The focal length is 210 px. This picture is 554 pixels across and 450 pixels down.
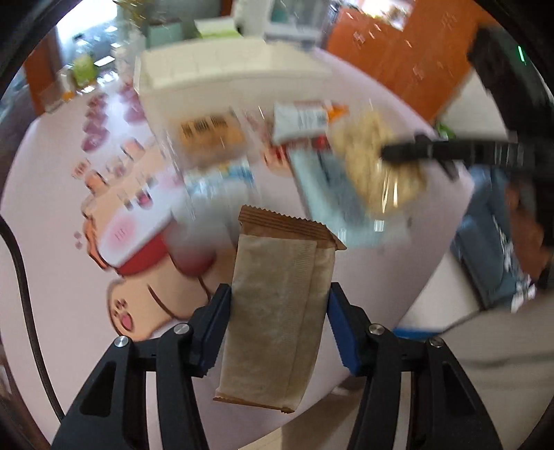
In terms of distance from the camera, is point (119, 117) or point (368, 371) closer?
point (368, 371)

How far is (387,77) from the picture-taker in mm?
1372

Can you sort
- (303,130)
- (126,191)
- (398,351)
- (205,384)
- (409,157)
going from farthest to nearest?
(303,130) → (126,191) → (205,384) → (409,157) → (398,351)

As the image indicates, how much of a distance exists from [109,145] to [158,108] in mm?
113

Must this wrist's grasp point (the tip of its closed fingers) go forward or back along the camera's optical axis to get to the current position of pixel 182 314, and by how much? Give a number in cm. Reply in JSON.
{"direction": "forward", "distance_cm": 4.5}

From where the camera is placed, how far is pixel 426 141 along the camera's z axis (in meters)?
0.105

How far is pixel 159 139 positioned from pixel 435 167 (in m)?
0.579

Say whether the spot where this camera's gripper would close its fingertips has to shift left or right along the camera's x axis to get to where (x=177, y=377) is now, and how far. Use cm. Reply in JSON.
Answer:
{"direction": "left", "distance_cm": 3.1}

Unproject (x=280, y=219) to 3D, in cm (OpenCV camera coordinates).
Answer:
(0.3, -0.8, 11.7)

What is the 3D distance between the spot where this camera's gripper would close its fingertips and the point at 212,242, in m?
0.107

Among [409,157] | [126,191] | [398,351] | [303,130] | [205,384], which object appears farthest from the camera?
[303,130]

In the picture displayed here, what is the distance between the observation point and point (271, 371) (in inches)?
4.18

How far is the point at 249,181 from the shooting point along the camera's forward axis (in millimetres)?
242

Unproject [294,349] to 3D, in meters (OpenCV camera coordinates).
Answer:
(0.011, 0.066, 0.109)

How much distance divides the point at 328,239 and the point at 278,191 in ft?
0.487

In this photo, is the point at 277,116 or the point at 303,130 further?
the point at 303,130

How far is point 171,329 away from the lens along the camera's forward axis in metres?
0.073

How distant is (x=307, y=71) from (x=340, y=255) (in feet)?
0.959

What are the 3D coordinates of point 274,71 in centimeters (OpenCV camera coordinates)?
(-0.2, -24.4, 24.9)

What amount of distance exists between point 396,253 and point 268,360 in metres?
0.224

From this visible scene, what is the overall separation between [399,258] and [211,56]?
0.550 meters

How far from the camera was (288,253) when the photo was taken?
117mm

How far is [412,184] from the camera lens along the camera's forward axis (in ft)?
0.467

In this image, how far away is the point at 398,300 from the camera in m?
0.223

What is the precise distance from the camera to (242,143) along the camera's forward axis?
0.779 feet

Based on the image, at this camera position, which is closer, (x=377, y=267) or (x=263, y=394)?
(x=263, y=394)

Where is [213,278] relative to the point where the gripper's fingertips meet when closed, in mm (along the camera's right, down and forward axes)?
(-60, 8, 66)
